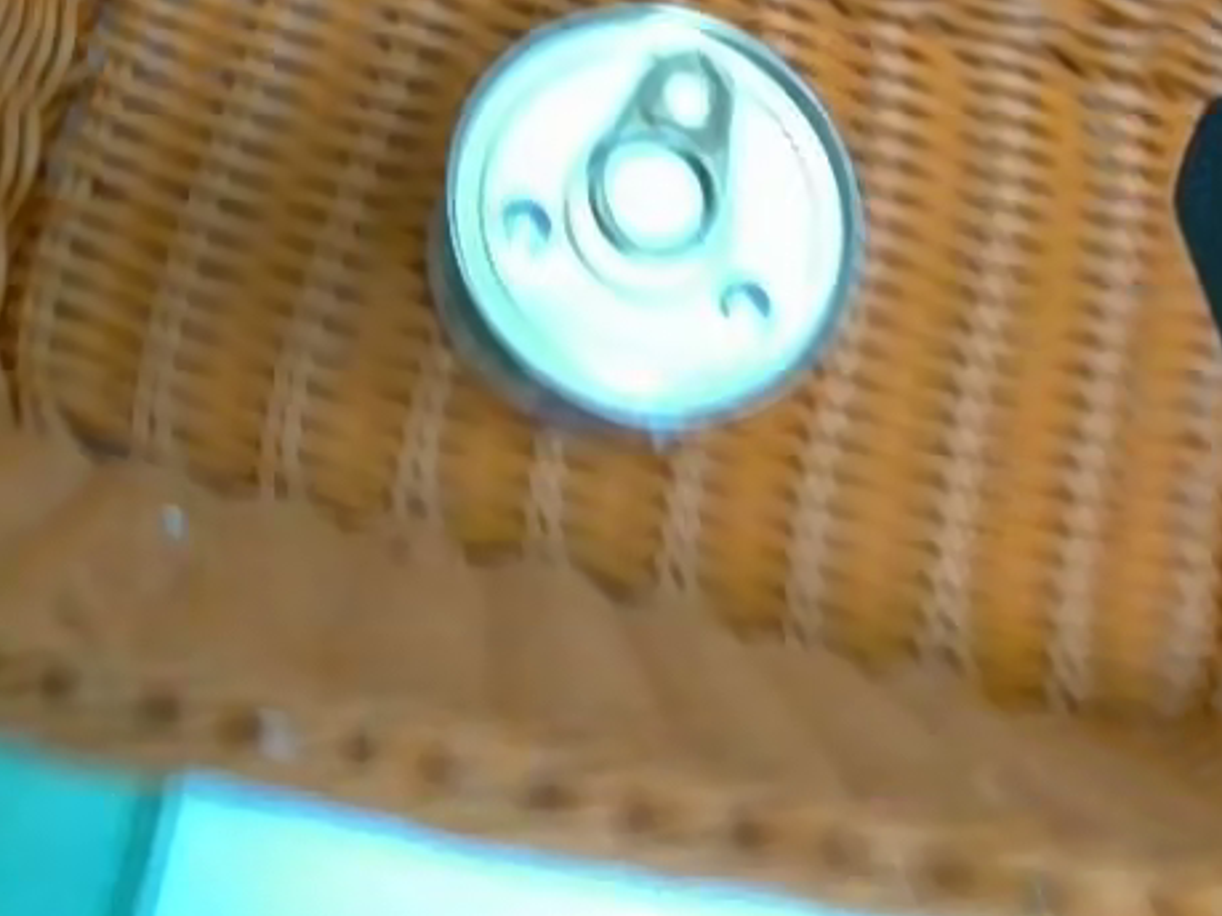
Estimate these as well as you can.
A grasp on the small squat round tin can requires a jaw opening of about 3 inches.
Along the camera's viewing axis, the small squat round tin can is 11 inches out.
